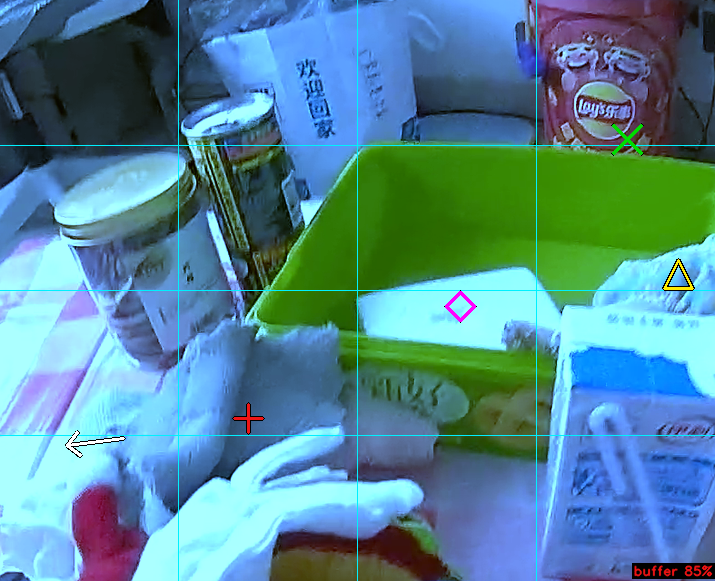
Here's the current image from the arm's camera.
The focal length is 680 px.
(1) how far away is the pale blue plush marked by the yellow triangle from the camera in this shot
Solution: Around 30.1 cm
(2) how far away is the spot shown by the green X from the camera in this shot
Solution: Around 102.7 cm
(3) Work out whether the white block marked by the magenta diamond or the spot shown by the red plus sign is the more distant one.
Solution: The white block marked by the magenta diamond
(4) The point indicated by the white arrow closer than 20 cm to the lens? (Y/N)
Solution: N
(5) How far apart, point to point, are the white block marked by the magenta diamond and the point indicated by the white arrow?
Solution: Around 22.7 cm
